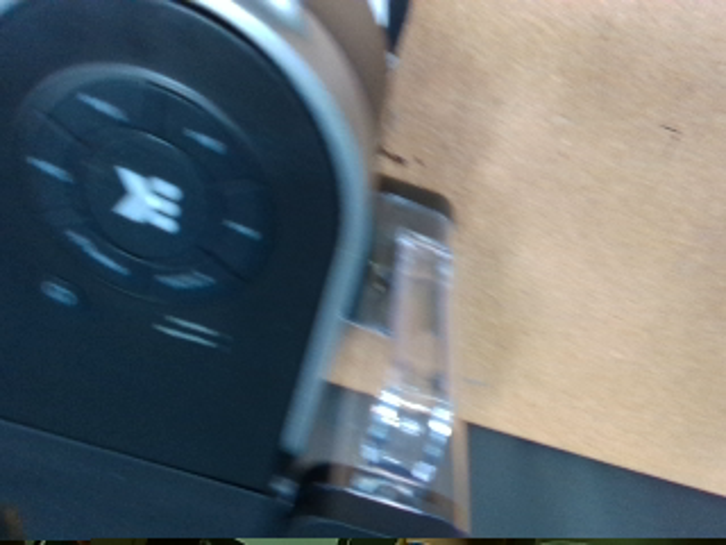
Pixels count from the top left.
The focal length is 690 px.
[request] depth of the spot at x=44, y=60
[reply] 17.3 cm
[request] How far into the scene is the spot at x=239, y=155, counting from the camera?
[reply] 18.1 cm
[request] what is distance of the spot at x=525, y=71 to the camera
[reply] 46.6 cm
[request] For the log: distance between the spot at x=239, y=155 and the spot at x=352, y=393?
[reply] 15.9 cm
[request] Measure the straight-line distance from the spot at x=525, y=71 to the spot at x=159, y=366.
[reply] 33.7 cm
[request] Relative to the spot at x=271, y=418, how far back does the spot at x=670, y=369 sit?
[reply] 35.2 cm
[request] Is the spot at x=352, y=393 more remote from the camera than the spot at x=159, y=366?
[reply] yes
